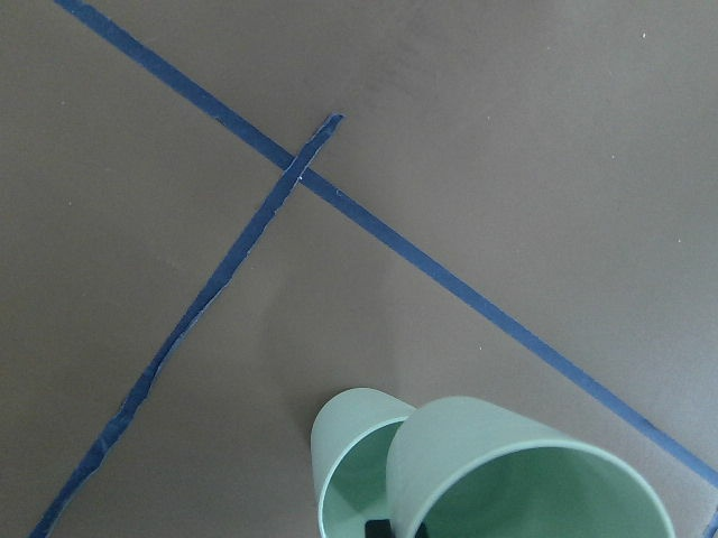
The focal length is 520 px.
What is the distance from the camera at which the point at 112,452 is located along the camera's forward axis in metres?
0.28

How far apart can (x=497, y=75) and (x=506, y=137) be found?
3.7 cm

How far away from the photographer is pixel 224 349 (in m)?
0.29

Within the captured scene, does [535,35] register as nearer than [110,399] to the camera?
No

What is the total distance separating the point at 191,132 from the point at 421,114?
0.13m

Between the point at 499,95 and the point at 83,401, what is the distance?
0.29 metres

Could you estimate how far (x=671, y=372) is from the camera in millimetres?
356

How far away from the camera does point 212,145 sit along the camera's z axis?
27.7 centimetres

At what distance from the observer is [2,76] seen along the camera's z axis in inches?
9.92

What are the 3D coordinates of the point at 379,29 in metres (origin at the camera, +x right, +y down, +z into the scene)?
(0.012, -0.136, 0.293)

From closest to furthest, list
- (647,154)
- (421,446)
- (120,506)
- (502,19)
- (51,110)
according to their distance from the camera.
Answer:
(421,446) → (51,110) → (120,506) → (502,19) → (647,154)

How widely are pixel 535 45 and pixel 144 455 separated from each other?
32.7 centimetres

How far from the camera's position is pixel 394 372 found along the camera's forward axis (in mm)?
311

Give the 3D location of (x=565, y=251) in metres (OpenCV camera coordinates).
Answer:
(0.131, -0.012, 0.331)

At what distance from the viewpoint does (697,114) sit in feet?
1.13

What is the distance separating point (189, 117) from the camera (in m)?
0.27

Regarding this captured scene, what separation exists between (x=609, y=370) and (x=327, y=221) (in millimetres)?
213

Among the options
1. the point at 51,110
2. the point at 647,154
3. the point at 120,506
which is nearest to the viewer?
the point at 51,110

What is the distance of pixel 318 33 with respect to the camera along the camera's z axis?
11.25 inches

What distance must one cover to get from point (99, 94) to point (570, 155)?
27.2 cm

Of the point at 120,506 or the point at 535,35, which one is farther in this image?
the point at 535,35

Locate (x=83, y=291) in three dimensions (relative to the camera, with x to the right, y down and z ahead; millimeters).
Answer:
(-142, 11, 268)
